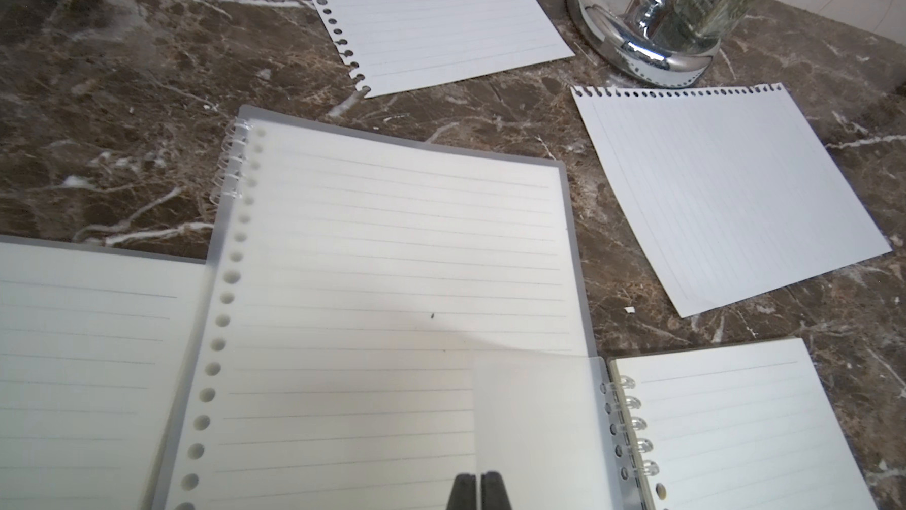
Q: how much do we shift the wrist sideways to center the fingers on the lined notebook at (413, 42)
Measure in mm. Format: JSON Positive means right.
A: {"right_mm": -43}
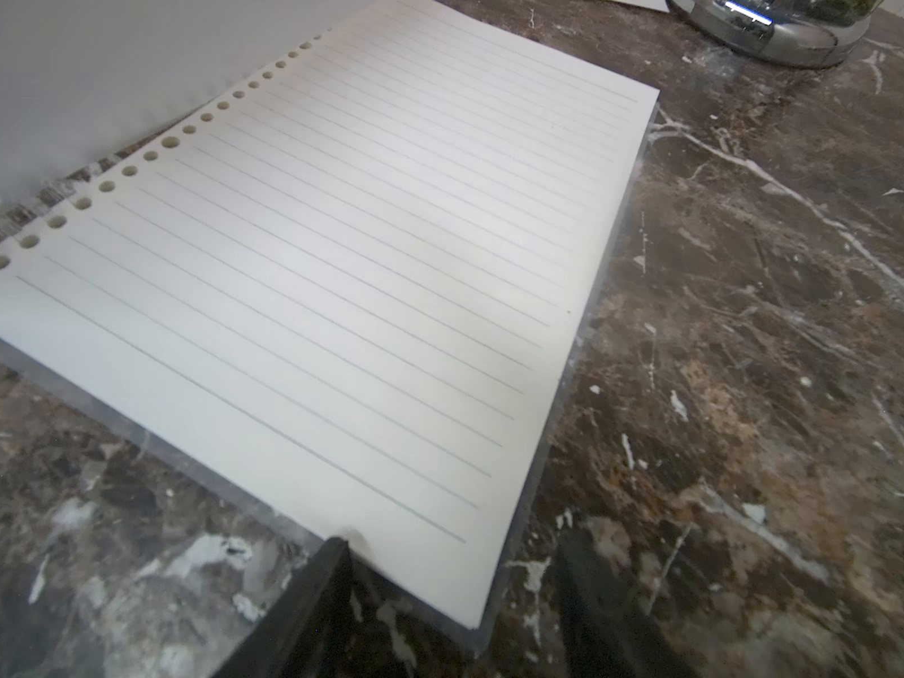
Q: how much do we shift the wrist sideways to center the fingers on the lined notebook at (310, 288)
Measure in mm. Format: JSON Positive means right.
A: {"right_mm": -50}
